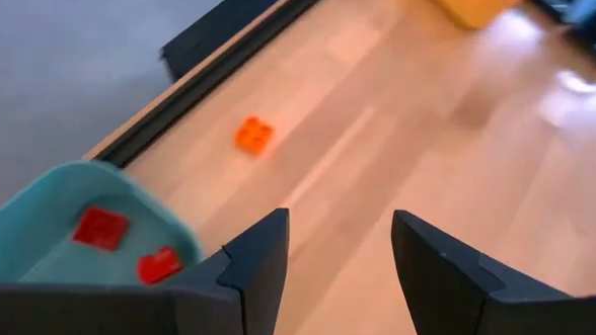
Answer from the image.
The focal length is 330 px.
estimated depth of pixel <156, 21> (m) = 1.377
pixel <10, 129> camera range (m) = 1.124
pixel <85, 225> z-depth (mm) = 302
